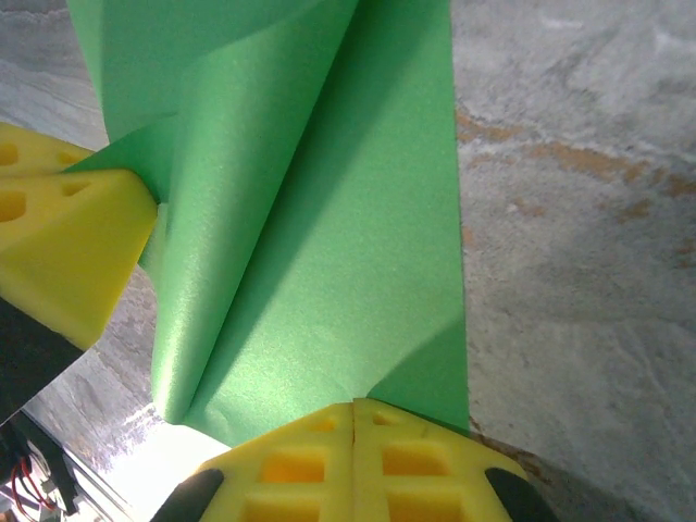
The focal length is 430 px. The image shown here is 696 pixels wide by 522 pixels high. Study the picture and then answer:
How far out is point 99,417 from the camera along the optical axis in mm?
222

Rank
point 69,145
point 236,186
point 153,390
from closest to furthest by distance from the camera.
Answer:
point 236,186 < point 69,145 < point 153,390

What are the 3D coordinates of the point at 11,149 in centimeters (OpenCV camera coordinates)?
(-8.0, -2.6, 9.9)

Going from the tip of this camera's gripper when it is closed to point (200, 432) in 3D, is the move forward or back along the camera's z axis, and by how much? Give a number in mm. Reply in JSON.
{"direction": "forward", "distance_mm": 49}

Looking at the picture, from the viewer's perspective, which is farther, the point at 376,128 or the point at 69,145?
the point at 69,145

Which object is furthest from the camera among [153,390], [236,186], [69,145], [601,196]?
[153,390]

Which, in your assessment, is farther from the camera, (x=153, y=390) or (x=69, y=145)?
(x=153, y=390)

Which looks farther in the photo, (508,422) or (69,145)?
(69,145)

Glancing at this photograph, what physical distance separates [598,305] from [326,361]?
0.182ft

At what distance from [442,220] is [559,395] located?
0.032 metres

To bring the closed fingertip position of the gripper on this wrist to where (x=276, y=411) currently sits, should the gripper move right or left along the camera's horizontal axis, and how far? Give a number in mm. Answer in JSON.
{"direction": "left", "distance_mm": 20}

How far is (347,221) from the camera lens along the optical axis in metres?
0.077

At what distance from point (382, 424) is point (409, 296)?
0.026m

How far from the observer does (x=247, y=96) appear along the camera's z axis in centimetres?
7.1

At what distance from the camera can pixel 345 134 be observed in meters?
0.071

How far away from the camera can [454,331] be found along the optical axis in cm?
7.2

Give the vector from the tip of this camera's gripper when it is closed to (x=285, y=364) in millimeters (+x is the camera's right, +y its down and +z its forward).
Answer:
(-16, -11, 9)

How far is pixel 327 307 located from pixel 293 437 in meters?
0.026

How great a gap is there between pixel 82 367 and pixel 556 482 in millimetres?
219

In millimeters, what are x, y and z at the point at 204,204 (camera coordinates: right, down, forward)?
(-29, -11, 85)

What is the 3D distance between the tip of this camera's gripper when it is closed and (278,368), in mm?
23

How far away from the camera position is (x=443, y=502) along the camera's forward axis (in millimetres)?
58

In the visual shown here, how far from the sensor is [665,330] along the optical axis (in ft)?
0.175

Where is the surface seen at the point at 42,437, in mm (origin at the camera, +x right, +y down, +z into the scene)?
(-236, 136, 324)

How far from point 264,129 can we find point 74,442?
0.300 meters

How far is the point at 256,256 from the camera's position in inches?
3.74

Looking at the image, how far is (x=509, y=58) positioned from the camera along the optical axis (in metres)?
0.053
